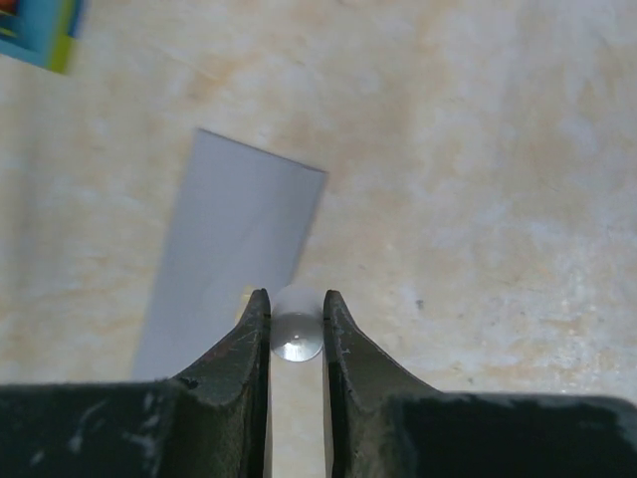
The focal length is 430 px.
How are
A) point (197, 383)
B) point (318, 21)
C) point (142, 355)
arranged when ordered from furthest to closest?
point (142, 355)
point (318, 21)
point (197, 383)

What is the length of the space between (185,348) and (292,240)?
12.7 cm

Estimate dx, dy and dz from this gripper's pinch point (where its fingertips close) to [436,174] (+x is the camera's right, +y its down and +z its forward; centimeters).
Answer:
(7.9, -6.2, 12.1)

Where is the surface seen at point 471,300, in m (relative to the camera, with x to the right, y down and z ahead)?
(0.095, 0.038, 0.267)

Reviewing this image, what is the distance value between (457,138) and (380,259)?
0.292 ft

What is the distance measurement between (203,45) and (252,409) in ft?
1.053

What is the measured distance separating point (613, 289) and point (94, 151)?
38.9cm

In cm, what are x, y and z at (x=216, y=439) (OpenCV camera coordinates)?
(-1.1, 2.3, 4.8)

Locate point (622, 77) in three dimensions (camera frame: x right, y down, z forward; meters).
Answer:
(0.166, -0.089, 0.235)

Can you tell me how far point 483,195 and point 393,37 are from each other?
4.55 inches

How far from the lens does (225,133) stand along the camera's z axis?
0.318 m

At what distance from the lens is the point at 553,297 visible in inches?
9.90

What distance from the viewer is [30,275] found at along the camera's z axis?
15.51 inches

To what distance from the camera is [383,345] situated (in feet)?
0.939

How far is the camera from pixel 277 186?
306mm

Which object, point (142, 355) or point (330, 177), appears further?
point (142, 355)

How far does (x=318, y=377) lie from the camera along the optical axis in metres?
0.303

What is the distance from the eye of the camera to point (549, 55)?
0.246 m

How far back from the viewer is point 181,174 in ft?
1.090

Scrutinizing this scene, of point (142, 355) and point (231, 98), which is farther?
point (142, 355)

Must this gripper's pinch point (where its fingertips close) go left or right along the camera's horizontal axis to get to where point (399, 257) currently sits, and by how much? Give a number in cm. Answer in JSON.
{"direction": "right", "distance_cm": 5.8}

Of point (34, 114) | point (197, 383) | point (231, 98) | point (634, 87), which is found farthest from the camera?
point (34, 114)

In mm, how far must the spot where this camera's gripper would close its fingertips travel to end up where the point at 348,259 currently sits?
145

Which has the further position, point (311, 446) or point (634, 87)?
point (311, 446)

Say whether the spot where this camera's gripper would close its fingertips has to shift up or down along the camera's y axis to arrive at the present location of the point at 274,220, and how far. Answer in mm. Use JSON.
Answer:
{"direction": "up", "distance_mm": 35}

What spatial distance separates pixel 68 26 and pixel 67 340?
0.882 ft

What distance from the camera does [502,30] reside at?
0.253 meters
